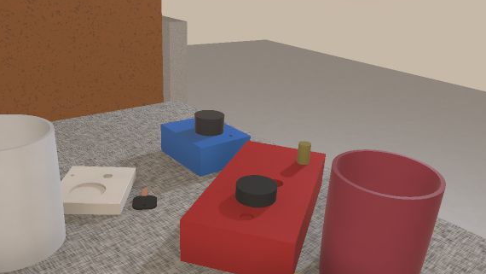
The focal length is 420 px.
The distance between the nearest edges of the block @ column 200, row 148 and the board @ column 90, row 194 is 7.1 cm.
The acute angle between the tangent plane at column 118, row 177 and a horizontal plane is 0 deg.
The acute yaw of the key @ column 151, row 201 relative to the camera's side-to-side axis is 81 deg.
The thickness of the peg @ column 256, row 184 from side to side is 4.3 cm.
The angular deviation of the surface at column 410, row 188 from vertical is 0 deg.
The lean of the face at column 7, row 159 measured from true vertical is 0 deg.
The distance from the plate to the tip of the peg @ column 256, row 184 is 1.5 cm.
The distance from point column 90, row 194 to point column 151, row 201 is 6.9 cm.
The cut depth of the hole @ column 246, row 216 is 0.3 cm.
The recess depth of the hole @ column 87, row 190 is 0.4 cm.
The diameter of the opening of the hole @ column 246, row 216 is 1.4 cm.
